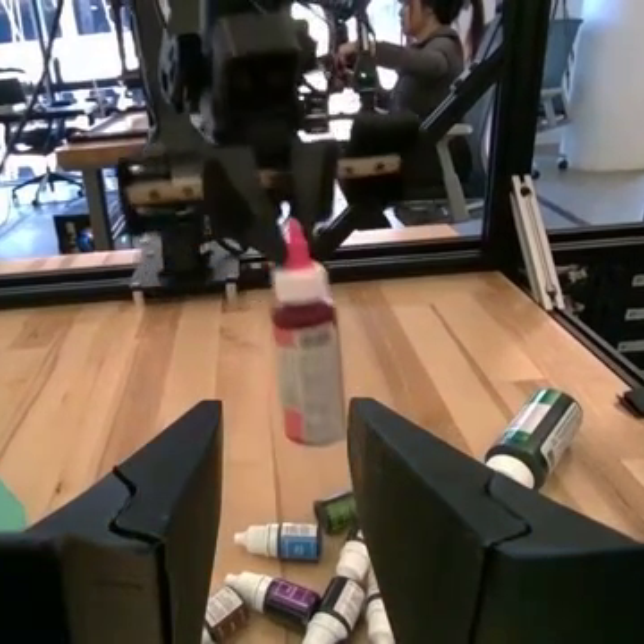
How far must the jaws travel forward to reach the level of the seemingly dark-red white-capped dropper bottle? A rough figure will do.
18 centimetres

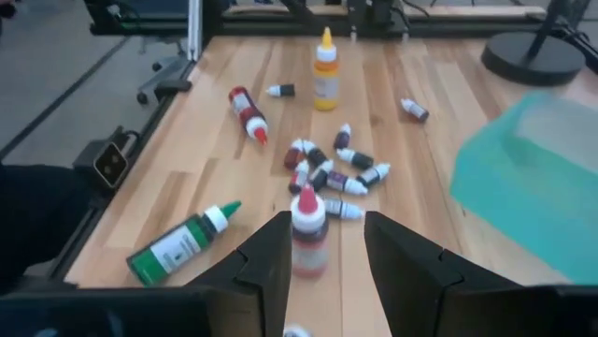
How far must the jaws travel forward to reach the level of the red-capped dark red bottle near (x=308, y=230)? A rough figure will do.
11 centimetres

